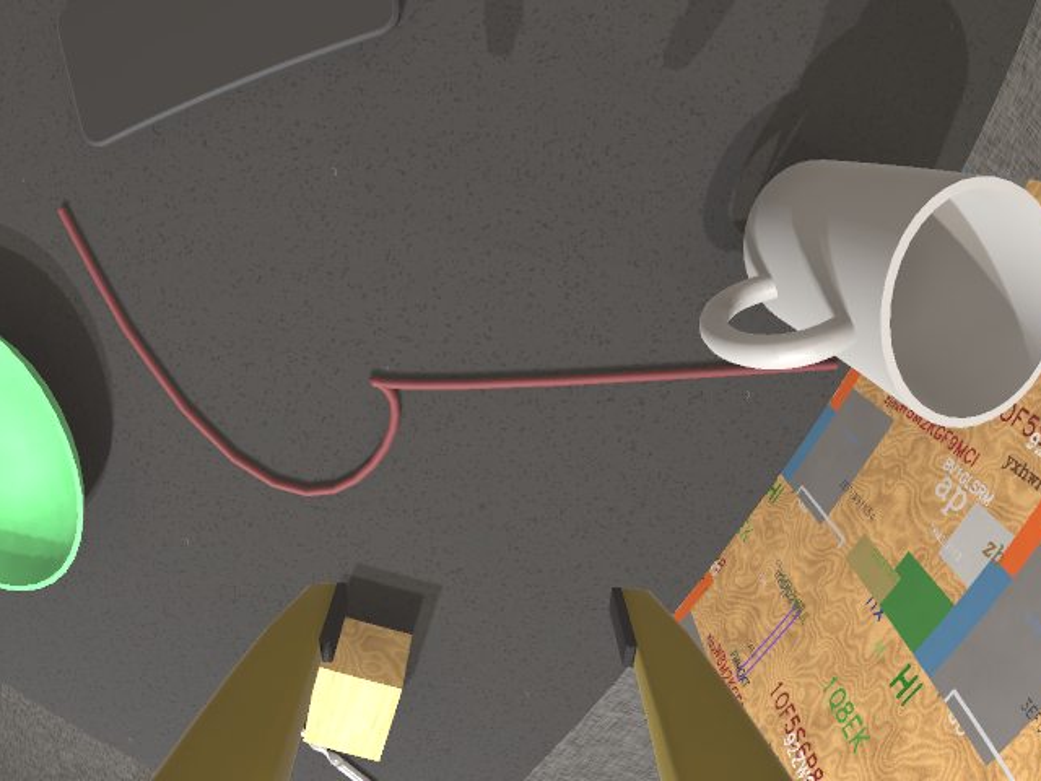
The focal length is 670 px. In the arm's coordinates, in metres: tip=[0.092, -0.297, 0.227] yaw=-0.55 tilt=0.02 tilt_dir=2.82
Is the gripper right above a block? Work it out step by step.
Block: pixel (358, 690)
Where the gripper would land: (491, 365)
Error right in the image ≈ -0.057 m
Error up in the image ≈ -0.145 m
Image right, in the arm's axes = (cos(yaw), sin(yaw)) = (cos(-0.55), sin(-0.55)) = (0.853, -0.523)
Image up, in the arm's axes = (-sin(yaw), cos(yaw)) = (0.523, 0.853)
Move = error right × image right + error up × image up = -0.057 × (0.853, -0.523) + (-0.145) × (0.523, 0.853) = (-0.124, -0.094) m
Goal = tip + move = (0.092, -0.297) + (-0.124, -0.094) = (-0.032, -0.391) m
Distance to move = √((-0.124)² + (-0.094)²) = 0.156 m
Lined up (within 0.02 m)? 0.156 ≥ 0.02, so no
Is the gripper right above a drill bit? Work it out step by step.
Drill bit: pixel (339, 762)
Where the gripper would land: (491, 365)
Error right in the image ≈ -0.085 m
Error up in the image ≈ -0.248 m
Image right, in the arm's axes = (cos(yaw), sin(yaw)) = (cos(-0.55), sin(-0.55)) = (0.853, -0.523)
Image up, in the arm's axes = (-sin(yaw), cos(yaw)) = (0.523, 0.853)
Move = error right × image right + error up × image up = -0.085 × (0.853, -0.523) + (-0.248) × (0.523, 0.853) = (-0.202, -0.167) m
Goal = tip + move = (0.092, -0.297) + (-0.202, -0.167) = (-0.110, -0.464) m
Distance to move = √((-0.202)² + (-0.167)²) = 0.262 m
Lined up (within 0.02 m)? 0.262 ≥ 0.02, so no
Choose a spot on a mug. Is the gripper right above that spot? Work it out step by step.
Mug: pixel (945, 290)
Where the gripper would land: (491, 365)
Error right in the image ≈ 0.168 m
Error up in the image ≈ 0.050 m
Image right, in the arm's axes = (cos(yaw), sin(yaw)) = (cos(-0.55), sin(-0.55)) = (0.853, -0.523)
Image up, in the arm's axes = (-sin(yaw), cos(yaw)) = (0.523, 0.853)
Move = error right × image right + error up × image up = 0.168 × (0.853, -0.523) + 0.050 × (0.523, 0.853) = (0.169, -0.045) m
Goal = tip + move = (0.092, -0.297) + (0.169, -0.045) = (0.261, -0.342) m
Distance to move = √(0.169² + (-0.045)²) = 0.175 m
Lined up (within 0.02 m)? 0.175 ≥ 0.02, so no
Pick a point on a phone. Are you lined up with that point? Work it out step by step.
Phone: pixel (196, 51)
Where the gripper would land: (491, 365)
Error right in the image ≈ -0.117 m
Error up in the image ≈ 0.130 m
Image right, in the arm's axes = (cos(yaw), sin(yaw)) = (cos(-0.55), sin(-0.55)) = (0.853, -0.523)
Image up, in the arm's axes = (-sin(yaw), cos(yaw)) = (0.523, 0.853)
Move = error right × image right + error up × image up = -0.117 × (0.853, -0.523) + 0.130 × (0.523, 0.853) = (-0.032, 0.172) m
Goal = tip + move = (0.092, -0.297) + (-0.032, 0.172) = (0.060, -0.125) m
Distance to move = √((-0.032)² + 0.172²) = 0.175 m
Lined up (within 0.02 m)? 0.175 ≥ 0.02, so no
